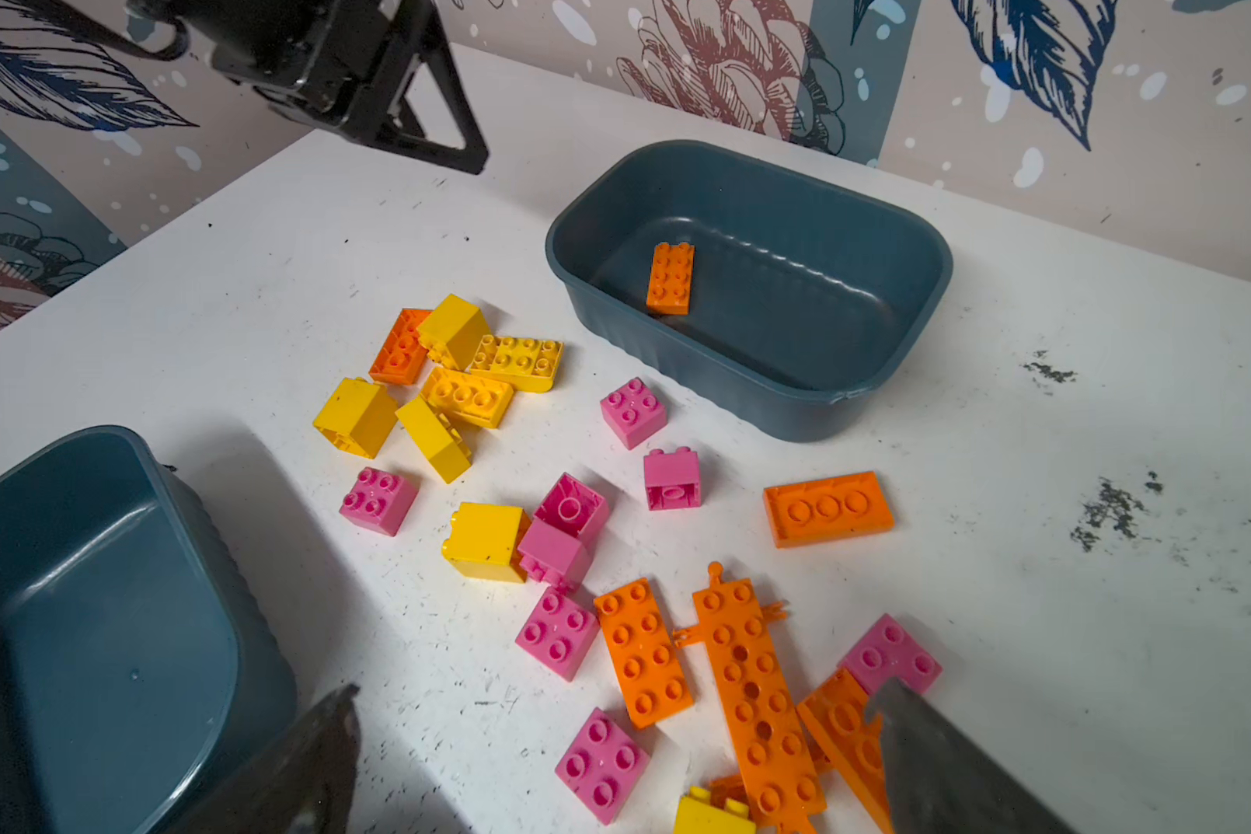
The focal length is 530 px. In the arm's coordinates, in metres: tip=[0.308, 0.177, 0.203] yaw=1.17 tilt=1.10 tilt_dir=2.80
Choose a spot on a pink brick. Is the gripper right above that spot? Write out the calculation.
Pink brick: at (635, 413)
Spot straight below the gripper: (665, 778)
Error right in the image ≈ -0.006 m
Error up in the image ≈ 0.182 m
Image right, in the arm's axes = (cos(yaw), sin(yaw)) = (cos(1.17), sin(1.17)) = (0.390, 0.921)
Image up, in the arm's axes = (-sin(yaw), cos(yaw)) = (-0.921, 0.390)
Move = error right × image right + error up × image up = -0.006 × (0.390, 0.921) + 0.182 × (-0.921, 0.390) = (-0.170, 0.065) m
Goal = tip + move = (0.308, 0.177) + (-0.170, 0.065) = (0.138, 0.242) m
Length of the move = √((-0.170)² + 0.065²) = 0.182 m
Lined up (within 0.02 m)? 0.182 ≥ 0.02, so no
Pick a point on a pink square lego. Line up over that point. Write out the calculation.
Pink square lego: at (604, 763)
Spot straight below the gripper: (665, 778)
Error right in the image ≈ -0.026 m
Error up in the image ≈ 0.005 m
Image right, in the arm's axes = (cos(yaw), sin(yaw)) = (cos(1.17), sin(1.17)) = (0.390, 0.921)
Image up, in the arm's axes = (-sin(yaw), cos(yaw)) = (-0.921, 0.390)
Move = error right × image right + error up × image up = -0.026 × (0.390, 0.921) + 0.005 × (-0.921, 0.390) = (-0.015, -0.022) m
Goal = tip + move = (0.308, 0.177) + (-0.015, -0.022) = (0.293, 0.155) m
Length of the move = √((-0.015)² + (-0.022)²) = 0.027 m
Lined up before moving (within 0.02 m)? 0.027 ≥ 0.02, so no
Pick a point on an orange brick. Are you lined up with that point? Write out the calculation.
Orange brick: at (817, 511)
Spot straight below the gripper: (665, 778)
Error right in the image ≈ 0.093 m
Error up in the image ≈ 0.116 m
Image right, in the arm's axes = (cos(yaw), sin(yaw)) = (cos(1.17), sin(1.17)) = (0.390, 0.921)
Image up, in the arm's axes = (-sin(yaw), cos(yaw)) = (-0.921, 0.390)
Move = error right × image right + error up × image up = 0.093 × (0.390, 0.921) + 0.116 × (-0.921, 0.390) = (-0.071, 0.131) m
Goal = tip + move = (0.308, 0.177) + (-0.071, 0.131) = (0.237, 0.308) m
Length of the move = √((-0.071)² + 0.131²) = 0.149 m
Lined up (within 0.02 m)? 0.149 ≥ 0.02, so no
